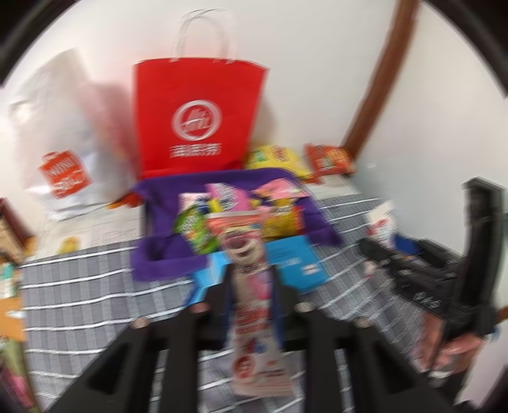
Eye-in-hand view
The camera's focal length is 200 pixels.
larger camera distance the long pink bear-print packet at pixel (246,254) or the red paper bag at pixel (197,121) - The red paper bag.
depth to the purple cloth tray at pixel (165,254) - 29.2 cm.
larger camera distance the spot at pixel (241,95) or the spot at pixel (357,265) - The spot at pixel (357,265).
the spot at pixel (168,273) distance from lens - 25.5 cm.
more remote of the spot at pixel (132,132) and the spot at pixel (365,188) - The spot at pixel (365,188).
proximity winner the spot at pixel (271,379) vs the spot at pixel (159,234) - The spot at pixel (271,379).
